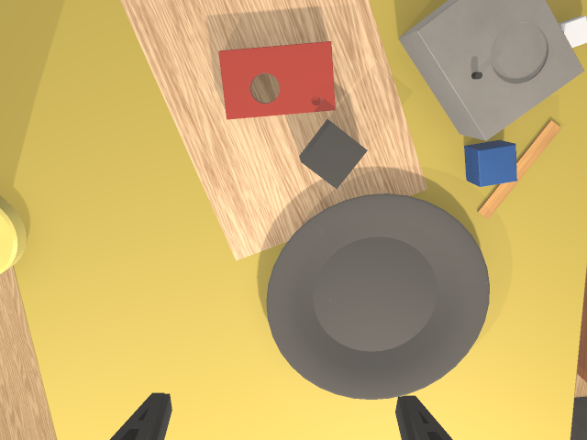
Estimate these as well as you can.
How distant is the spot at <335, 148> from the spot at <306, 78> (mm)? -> Approximately 70 mm.
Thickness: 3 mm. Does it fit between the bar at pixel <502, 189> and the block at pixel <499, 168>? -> Yes.
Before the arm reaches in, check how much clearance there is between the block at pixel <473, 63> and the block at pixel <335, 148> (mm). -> Approximately 87 mm.
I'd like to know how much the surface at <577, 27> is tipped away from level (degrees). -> Approximately 0°.
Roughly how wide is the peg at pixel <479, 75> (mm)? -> Approximately 6 mm.
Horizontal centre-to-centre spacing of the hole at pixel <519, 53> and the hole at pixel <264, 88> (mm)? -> Approximately 218 mm.
